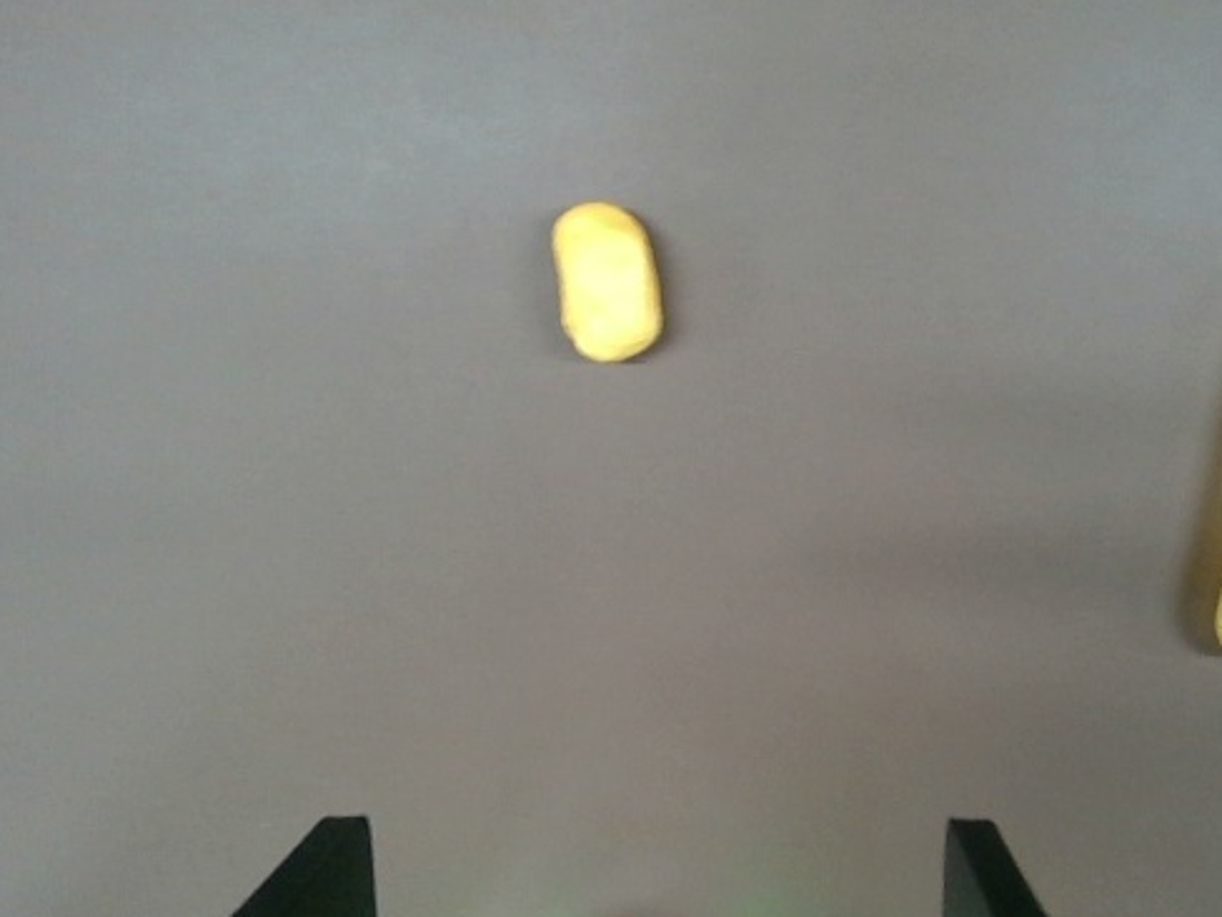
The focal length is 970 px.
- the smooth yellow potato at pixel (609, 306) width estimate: 6 cm
